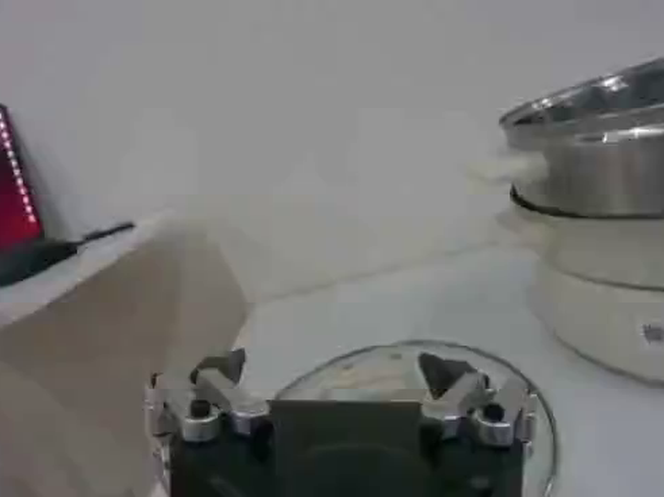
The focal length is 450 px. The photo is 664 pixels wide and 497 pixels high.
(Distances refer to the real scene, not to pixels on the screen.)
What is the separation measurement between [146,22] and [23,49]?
0.222 metres

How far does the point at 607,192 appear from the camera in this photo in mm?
319

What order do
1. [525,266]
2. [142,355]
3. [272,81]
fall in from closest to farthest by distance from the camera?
[525,266] → [272,81] → [142,355]

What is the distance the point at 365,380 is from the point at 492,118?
0.423 metres

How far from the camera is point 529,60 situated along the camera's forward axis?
629 mm

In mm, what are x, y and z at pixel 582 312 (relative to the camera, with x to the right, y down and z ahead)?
(212, 55, 383)

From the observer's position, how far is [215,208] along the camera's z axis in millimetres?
747

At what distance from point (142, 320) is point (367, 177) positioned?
49.4 cm

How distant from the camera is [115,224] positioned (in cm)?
77.2

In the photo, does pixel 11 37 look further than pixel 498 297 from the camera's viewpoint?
Yes

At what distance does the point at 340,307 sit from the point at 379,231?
144mm

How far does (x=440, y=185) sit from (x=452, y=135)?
0.076 m

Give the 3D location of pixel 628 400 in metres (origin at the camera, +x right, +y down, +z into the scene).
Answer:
(0.236, 0.121, 0.360)

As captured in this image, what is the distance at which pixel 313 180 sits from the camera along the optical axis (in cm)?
71.5

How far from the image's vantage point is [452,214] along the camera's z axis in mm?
708

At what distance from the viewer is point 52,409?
90.4 cm

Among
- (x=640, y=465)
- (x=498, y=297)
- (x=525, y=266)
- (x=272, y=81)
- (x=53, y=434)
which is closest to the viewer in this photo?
(x=640, y=465)

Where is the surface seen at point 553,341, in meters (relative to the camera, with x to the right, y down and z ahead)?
(0.222, 0.093, 0.453)

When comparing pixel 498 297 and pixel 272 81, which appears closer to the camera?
pixel 498 297

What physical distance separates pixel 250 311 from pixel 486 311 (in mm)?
396

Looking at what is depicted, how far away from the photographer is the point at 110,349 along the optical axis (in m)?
0.848

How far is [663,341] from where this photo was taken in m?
0.340

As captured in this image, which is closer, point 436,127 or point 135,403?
point 436,127
